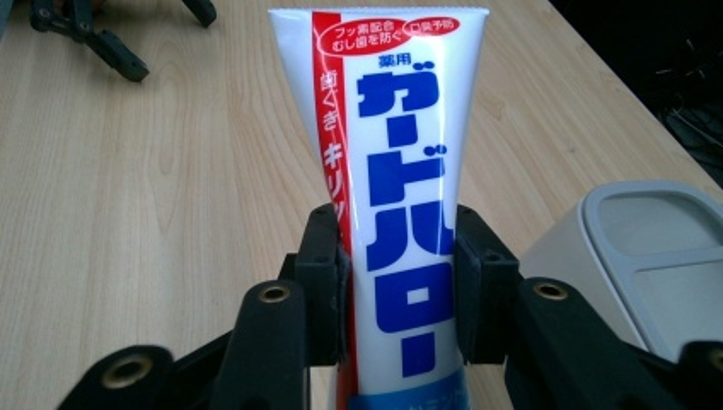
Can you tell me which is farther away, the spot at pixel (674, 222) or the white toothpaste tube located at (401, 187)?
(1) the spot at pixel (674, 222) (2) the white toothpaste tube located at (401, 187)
1
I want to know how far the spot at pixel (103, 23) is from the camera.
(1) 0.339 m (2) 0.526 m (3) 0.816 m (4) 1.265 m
1
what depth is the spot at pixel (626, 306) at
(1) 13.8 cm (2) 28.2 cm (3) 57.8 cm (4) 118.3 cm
1
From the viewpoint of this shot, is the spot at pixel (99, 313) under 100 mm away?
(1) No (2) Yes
1
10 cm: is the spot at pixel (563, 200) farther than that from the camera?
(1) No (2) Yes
2
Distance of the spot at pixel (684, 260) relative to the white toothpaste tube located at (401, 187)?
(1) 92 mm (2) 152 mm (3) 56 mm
2
